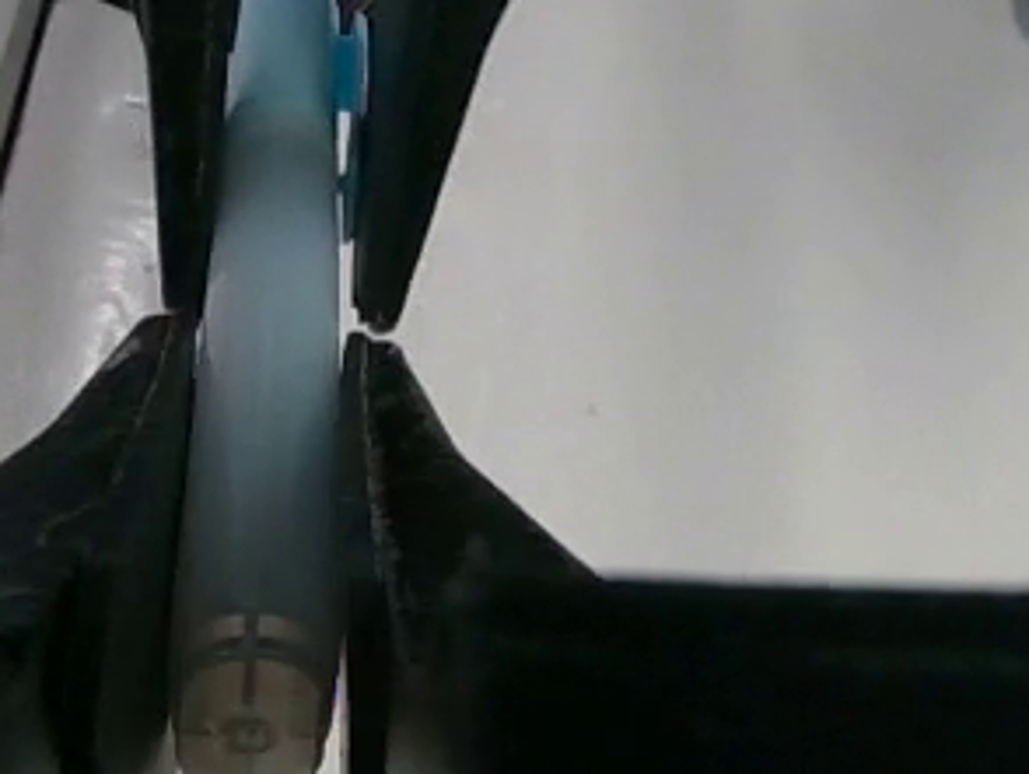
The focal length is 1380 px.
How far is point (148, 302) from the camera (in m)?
0.417
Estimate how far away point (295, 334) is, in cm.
13.3
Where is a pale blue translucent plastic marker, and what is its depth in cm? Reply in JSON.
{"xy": [260, 579], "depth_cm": 10.9}
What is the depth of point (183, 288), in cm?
15.6
